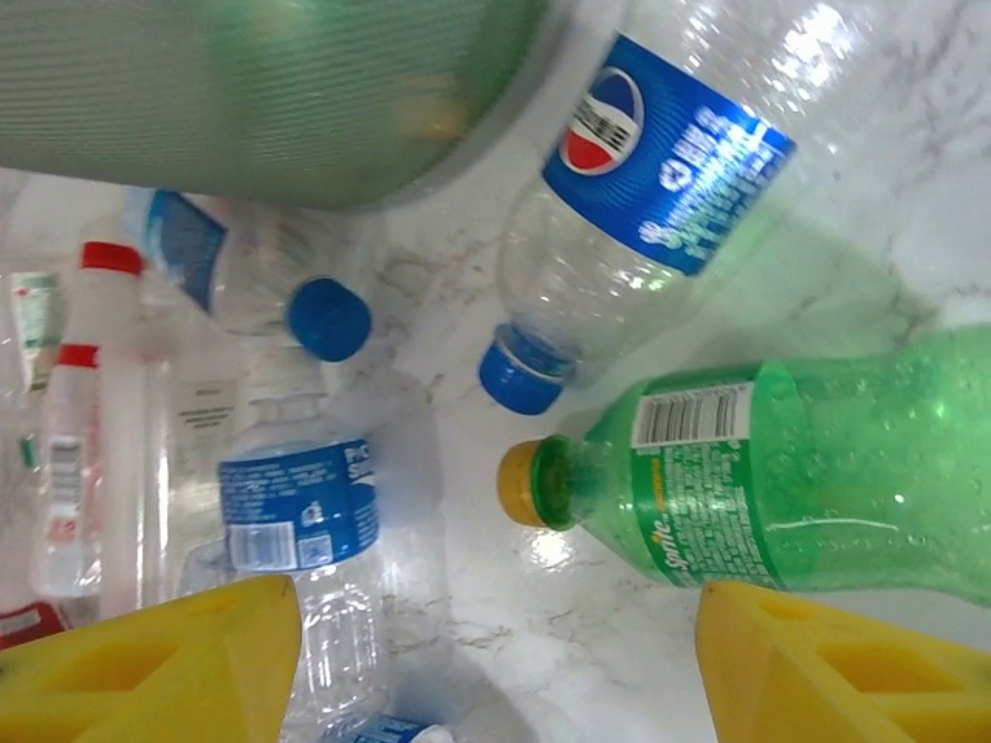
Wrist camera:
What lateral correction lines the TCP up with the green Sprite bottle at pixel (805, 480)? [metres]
right: 0.068 metres
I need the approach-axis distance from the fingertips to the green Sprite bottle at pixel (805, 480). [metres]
0.043 metres
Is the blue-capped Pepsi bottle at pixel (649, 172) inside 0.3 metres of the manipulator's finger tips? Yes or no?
yes
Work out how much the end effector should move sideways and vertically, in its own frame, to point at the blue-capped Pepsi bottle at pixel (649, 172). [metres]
right: 0.037 metres, up: 0.055 metres
